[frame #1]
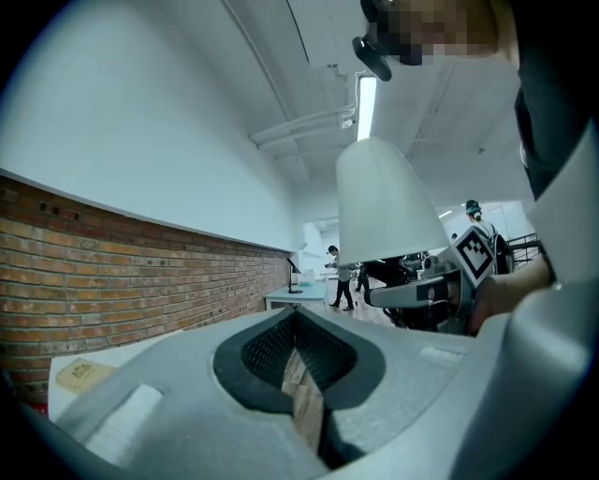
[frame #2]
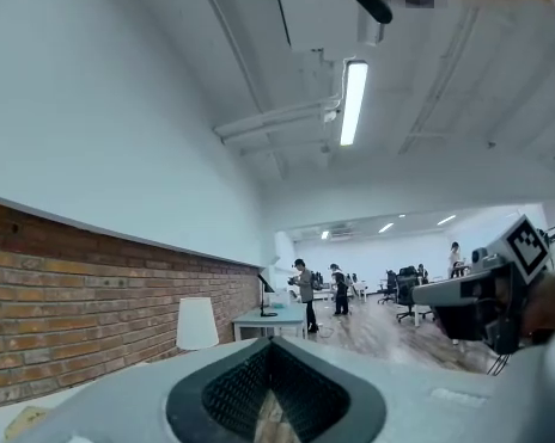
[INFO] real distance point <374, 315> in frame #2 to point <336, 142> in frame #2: 4.0 meters.
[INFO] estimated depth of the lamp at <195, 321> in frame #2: 0.5 meters.
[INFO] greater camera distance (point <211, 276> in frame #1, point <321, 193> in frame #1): Point <321, 193> in frame #1.
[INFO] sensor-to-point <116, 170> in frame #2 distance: 0.7 meters.
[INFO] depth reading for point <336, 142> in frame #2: 2.5 meters.
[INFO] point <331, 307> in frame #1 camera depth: 3.2 meters.
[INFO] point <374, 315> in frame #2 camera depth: 3.8 meters.
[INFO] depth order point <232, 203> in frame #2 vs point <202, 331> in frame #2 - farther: Point <232, 203> in frame #2.
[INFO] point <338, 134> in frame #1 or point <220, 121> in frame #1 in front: Point <220, 121> in frame #1.
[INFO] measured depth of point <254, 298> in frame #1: 1.6 meters.
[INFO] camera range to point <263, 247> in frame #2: 3.1 meters.
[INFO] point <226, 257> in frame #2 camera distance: 1.7 meters.
